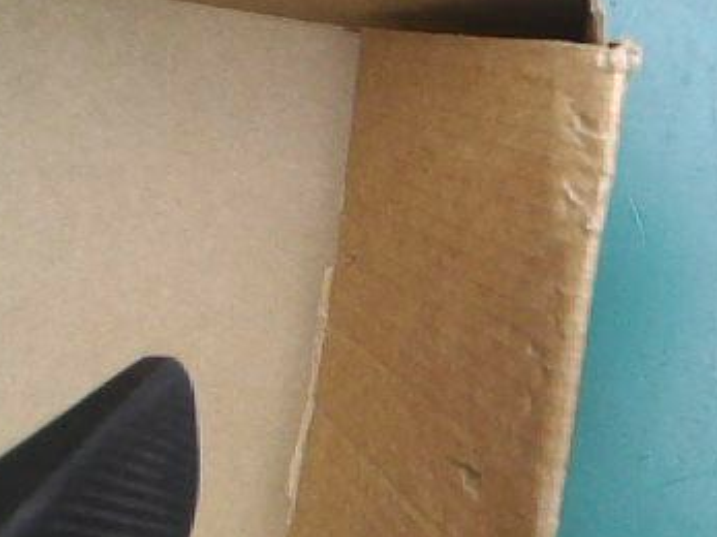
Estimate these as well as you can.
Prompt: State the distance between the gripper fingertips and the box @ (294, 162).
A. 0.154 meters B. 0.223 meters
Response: A

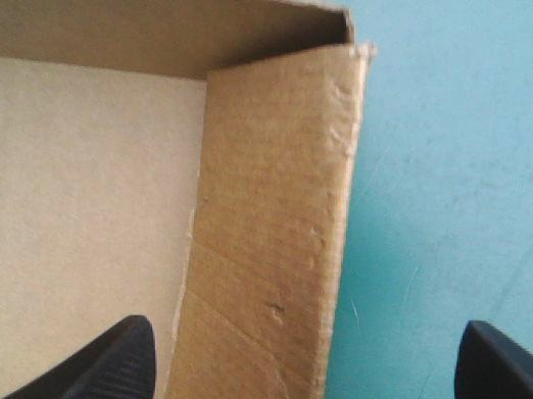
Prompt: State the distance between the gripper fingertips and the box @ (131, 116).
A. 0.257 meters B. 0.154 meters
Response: B

